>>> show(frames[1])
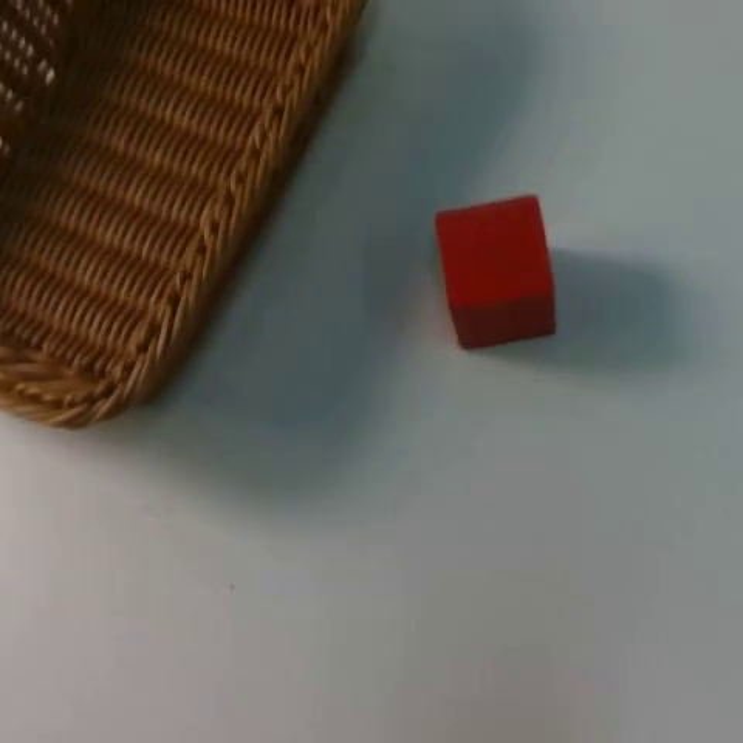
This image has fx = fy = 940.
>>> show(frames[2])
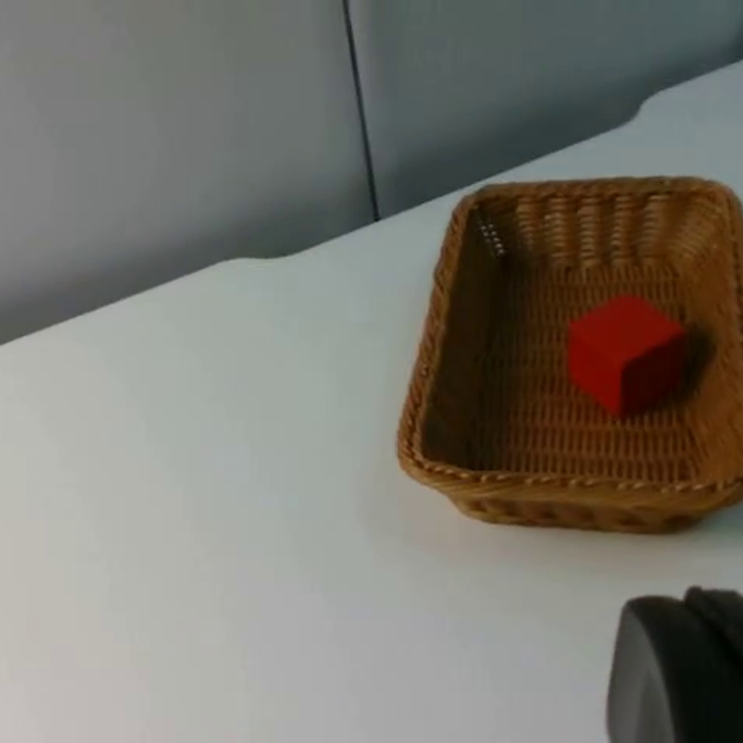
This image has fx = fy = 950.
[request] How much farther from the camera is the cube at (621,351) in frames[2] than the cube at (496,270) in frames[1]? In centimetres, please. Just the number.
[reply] 15.9
